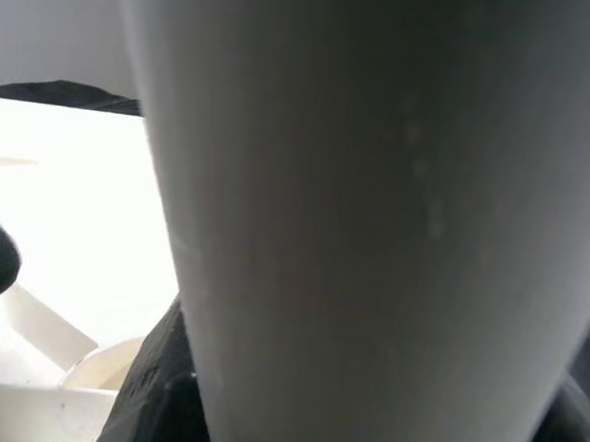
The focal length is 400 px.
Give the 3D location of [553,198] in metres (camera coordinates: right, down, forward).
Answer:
(0.033, -0.003, 0.051)

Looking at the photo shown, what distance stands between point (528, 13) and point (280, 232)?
3.6 cm

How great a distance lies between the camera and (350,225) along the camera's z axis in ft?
0.164

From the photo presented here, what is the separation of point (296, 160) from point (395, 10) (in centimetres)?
1.9

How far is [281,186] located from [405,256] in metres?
0.018

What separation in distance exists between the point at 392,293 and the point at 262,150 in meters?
0.026

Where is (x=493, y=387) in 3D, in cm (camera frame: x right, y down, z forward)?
(3.1, 2.6, 6.2)

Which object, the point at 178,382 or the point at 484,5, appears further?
the point at 178,382

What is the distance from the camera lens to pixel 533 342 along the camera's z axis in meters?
0.061

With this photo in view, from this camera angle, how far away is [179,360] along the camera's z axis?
6.4 cm

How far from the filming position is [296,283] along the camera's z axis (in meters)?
0.055

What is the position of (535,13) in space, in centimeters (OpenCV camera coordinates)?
(2.4, -2.1, 4.0)

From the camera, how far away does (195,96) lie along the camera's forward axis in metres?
0.051

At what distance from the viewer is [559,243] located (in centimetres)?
5.5

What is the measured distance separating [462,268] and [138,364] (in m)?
0.056

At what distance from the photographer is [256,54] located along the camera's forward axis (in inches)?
1.77

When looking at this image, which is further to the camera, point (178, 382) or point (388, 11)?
point (178, 382)

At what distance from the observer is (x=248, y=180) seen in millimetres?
50

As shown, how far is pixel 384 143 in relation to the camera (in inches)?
1.76

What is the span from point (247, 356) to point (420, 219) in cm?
3.4

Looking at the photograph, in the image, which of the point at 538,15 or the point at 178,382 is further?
the point at 178,382
